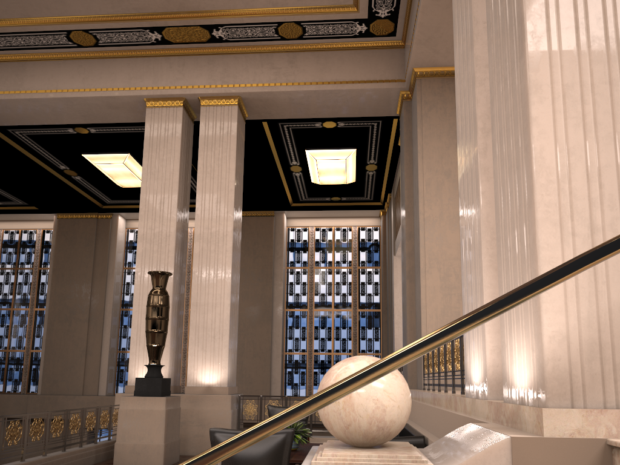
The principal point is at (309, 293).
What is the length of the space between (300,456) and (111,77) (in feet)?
26.4

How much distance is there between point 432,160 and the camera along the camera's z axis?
8.60 m

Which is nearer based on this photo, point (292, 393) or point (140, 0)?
point (140, 0)

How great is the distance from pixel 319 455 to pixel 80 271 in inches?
622

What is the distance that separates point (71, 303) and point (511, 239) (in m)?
16.0

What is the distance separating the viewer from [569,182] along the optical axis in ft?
8.44

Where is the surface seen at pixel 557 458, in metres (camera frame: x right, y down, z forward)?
(1.09, 0.72, 2.34)

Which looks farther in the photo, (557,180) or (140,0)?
(140,0)

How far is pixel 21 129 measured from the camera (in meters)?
11.6

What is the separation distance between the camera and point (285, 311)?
16.6m

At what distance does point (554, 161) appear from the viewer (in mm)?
2592

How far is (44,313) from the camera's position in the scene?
56.3 feet

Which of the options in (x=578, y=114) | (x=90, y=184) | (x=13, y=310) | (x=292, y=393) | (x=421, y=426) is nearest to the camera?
(x=578, y=114)

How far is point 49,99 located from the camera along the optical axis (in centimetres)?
1000

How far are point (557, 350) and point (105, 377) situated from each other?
1563cm

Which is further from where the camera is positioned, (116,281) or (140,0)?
(116,281)

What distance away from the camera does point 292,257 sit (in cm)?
1684

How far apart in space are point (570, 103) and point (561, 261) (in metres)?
0.80

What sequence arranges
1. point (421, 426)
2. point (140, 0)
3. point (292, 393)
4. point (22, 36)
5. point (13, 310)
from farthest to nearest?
1. point (13, 310)
2. point (292, 393)
3. point (22, 36)
4. point (140, 0)
5. point (421, 426)

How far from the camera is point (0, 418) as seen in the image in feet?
18.7

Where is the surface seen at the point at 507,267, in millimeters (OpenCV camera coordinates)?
(1116, -150, 3022)

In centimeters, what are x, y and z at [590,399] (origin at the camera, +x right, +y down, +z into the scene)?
(126, 48, 240)

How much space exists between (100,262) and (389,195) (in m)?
9.08
